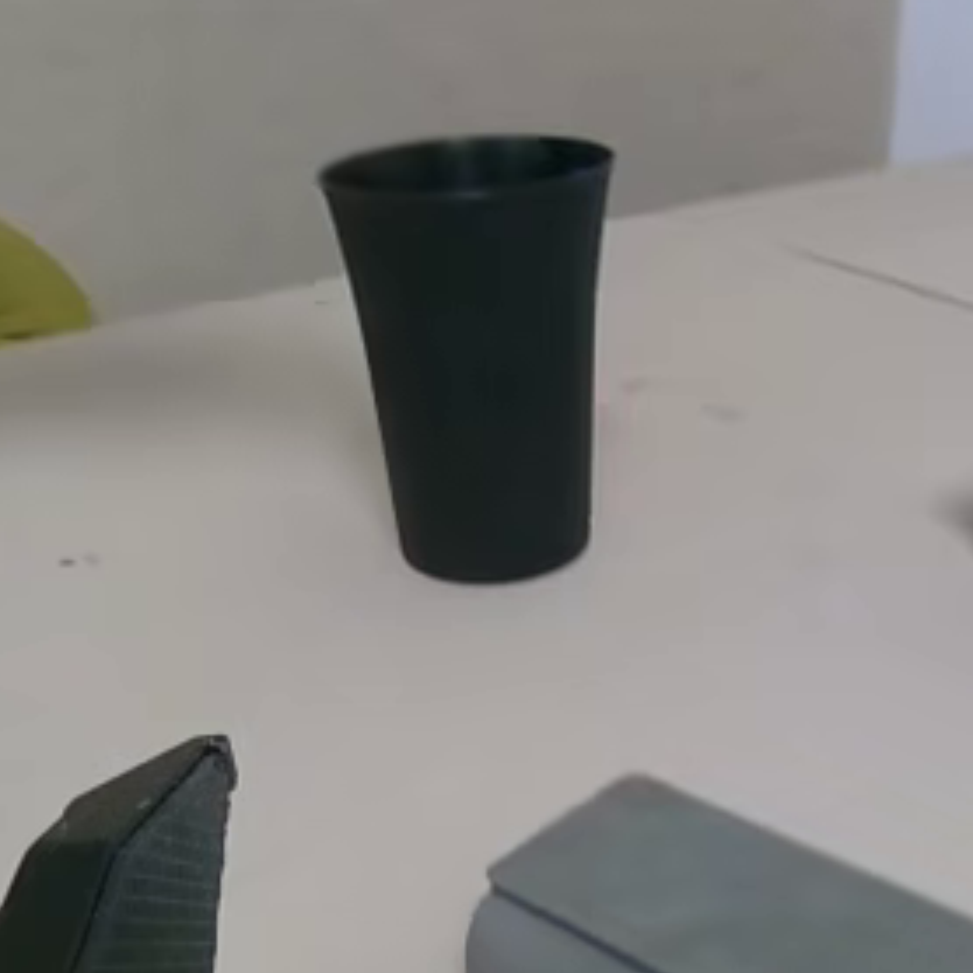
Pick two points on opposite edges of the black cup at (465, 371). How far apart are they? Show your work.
Actual size ≈ 13.0 cm
Edges: (465, 141), (465, 579)
Apparent size = 579 - 141 = 438 px
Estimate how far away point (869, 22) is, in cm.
125.8
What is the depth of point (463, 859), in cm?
30.9
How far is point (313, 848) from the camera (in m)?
0.316
